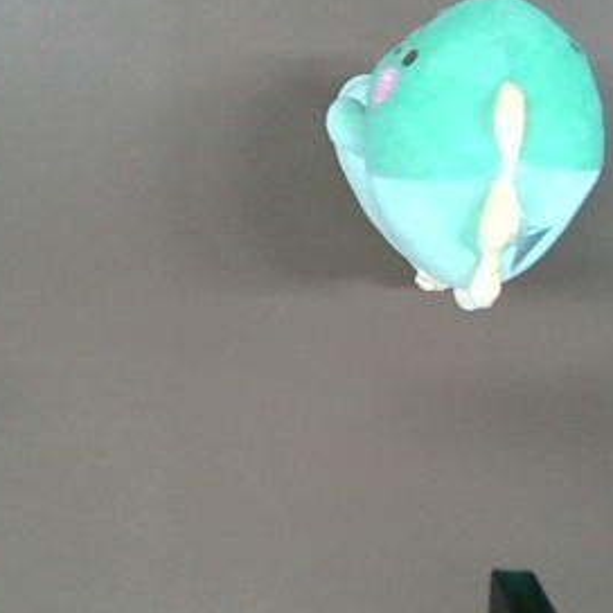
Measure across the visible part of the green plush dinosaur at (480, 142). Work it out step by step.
Real size ≈ 10.5 cm
Endpoints: (404, 42), (555, 241)
Size in the image = √((555 - 404)² + (241 - 42)²) = 250 px
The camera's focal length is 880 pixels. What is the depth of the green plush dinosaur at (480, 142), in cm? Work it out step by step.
Distance = focal length · real size / size in the image = 880 · 10.5 / 250 = 37.0 cm
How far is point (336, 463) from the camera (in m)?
0.567
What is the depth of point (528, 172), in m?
0.348
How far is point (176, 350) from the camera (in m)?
0.553
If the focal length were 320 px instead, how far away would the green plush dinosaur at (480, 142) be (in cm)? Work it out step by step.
Distance = focal length · real size / size in the image = 320 · 10.5 / 250 = 13.4 cm
